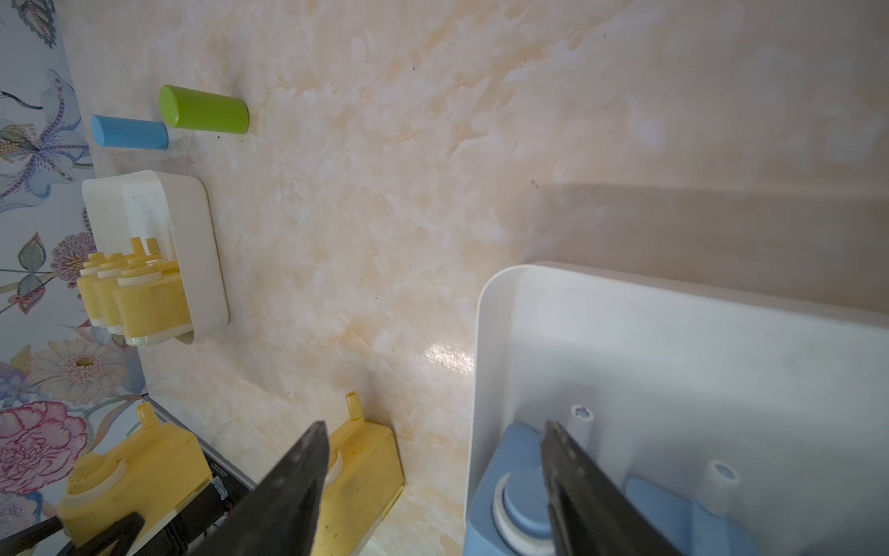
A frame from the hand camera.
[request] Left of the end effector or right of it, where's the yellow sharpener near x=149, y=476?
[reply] left
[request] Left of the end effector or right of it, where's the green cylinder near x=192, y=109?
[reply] left
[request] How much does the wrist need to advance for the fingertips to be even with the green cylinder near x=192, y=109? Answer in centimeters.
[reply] 21.3cm
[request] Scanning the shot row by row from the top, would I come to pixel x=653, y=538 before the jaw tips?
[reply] no
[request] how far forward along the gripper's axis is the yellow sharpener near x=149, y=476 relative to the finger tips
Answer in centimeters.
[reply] 9.4cm
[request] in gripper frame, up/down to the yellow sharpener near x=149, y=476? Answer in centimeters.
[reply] down 17.3cm
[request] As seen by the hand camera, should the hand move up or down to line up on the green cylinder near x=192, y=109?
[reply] up
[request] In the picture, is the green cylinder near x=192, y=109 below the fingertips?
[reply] no
